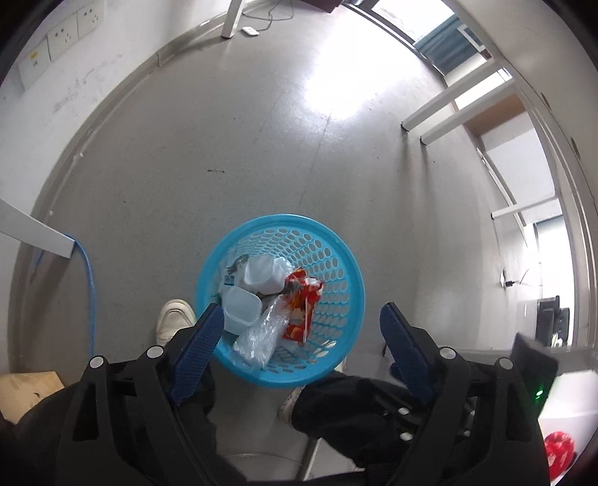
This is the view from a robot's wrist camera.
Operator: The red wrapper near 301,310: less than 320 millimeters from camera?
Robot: No
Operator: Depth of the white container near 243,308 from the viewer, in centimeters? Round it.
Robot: 40
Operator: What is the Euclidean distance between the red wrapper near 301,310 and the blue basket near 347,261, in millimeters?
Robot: 124
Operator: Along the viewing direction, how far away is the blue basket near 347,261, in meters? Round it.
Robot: 0.40
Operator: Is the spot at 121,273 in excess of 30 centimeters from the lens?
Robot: Yes
